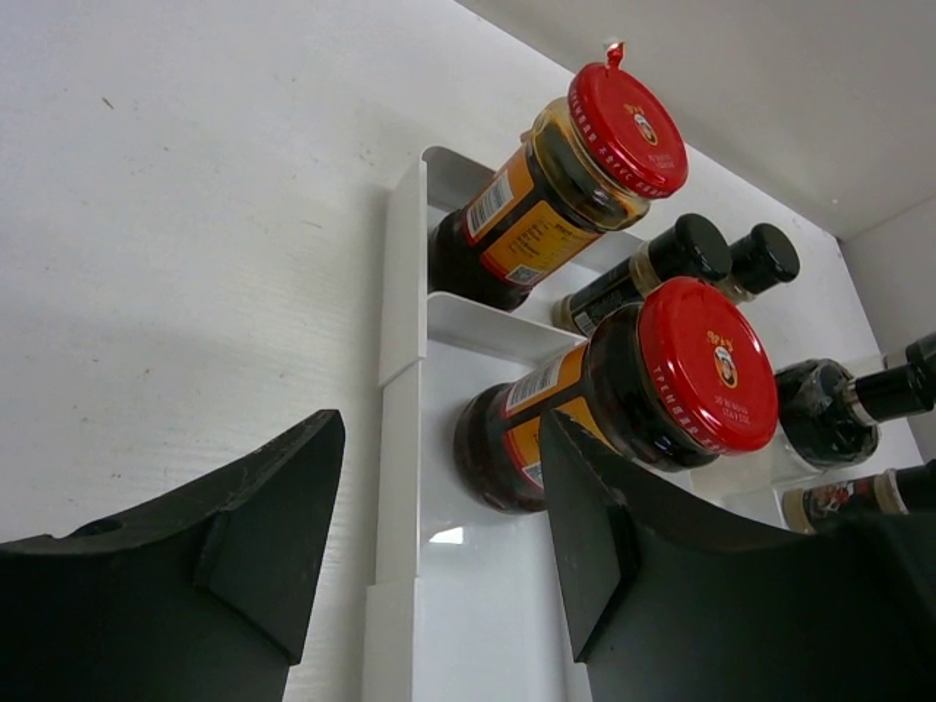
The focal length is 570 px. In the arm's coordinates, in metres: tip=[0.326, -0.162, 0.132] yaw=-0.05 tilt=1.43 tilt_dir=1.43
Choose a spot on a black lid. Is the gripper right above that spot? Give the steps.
Black lid: pixel (765, 256)
Going straight down, the gripper lands at: (290, 518)
Error right in the picture ≈ 0.231 m
Error up in the picture ≈ 0.166 m
Picture right, in the arm's axes = (cos(yaw), sin(yaw)) = (cos(-0.05), sin(-0.05)) = (0.999, -0.050)
Picture up, in the arm's axes = (-sin(yaw), cos(yaw)) = (0.050, 0.999)
Move = error right · picture right + error up · picture up = 0.231 · (0.999, -0.050) + 0.166 · (0.050, 0.999) = (0.239, 0.154) m
Target = tip + move = (0.326, -0.162) + (0.239, 0.154) = (0.565, -0.008) m
Distance to move = √(0.239² + 0.154²) = 0.284 m
Lined up (within 0.02 m)? 0.284 ≥ 0.02, so no
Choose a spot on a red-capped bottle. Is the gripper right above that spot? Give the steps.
Red-capped bottle: pixel (670, 380)
Going straight down, the gripper lands at: (290, 518)
Error right in the picture ≈ 0.074 m
Error up in the picture ≈ 0.025 m
Picture right, in the arm's axes = (cos(yaw), sin(yaw)) = (cos(-0.05), sin(-0.05)) = (0.999, -0.050)
Picture up, in the arm's axes = (-sin(yaw), cos(yaw)) = (0.050, 0.999)
Move = error right · picture right + error up · picture up = 0.074 · (0.999, -0.050) + 0.025 · (0.050, 0.999) = (0.075, 0.021) m
Target = tip + move = (0.326, -0.162) + (0.075, 0.021) = (0.401, -0.141) m
Distance to move = √(0.075² + 0.021²) = 0.078 m
Lined up (within 0.02 m)? 0.078 ≥ 0.02, so no
